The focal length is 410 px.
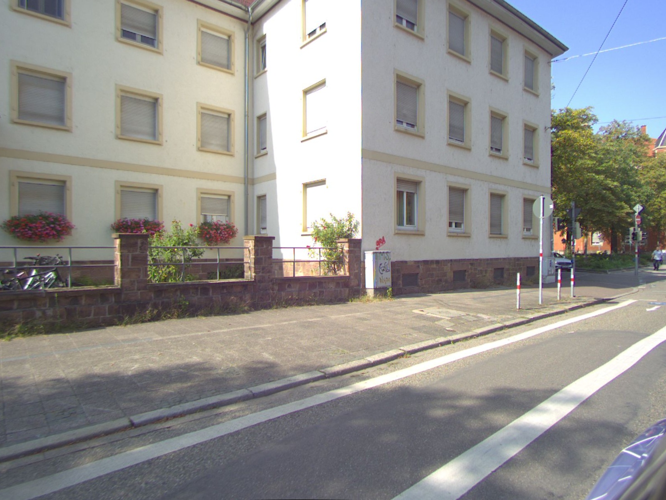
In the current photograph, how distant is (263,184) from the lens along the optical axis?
15434 millimetres

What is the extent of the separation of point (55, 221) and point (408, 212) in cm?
1099

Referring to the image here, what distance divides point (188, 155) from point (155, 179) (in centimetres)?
147

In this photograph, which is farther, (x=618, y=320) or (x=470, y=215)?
(x=470, y=215)

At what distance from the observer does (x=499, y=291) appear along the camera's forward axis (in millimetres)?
14107

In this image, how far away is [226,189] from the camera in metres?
15.2

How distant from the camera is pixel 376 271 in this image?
11378 mm

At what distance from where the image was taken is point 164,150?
13721mm

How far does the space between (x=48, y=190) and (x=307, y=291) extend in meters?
8.36

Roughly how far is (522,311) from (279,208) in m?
8.27

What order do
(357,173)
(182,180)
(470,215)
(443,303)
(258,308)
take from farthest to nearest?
1. (470,215)
2. (182,180)
3. (357,173)
4. (443,303)
5. (258,308)

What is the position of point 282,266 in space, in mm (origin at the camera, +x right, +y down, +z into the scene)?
(-1799, 545, 14471)

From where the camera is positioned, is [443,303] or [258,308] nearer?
[258,308]

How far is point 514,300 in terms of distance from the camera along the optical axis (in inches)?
475

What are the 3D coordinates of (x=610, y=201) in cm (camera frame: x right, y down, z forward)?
(2174, -372, 3415)

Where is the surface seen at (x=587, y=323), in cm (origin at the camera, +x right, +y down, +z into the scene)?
(527, 147, 901)

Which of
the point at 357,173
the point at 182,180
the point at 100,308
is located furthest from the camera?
the point at 182,180

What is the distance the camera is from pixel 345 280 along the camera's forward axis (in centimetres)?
1116

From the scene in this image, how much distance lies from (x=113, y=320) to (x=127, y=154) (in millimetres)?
7582

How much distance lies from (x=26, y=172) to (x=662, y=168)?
57740 millimetres

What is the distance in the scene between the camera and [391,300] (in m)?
11.2

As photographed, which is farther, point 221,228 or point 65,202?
point 221,228

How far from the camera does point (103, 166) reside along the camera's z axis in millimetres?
12485
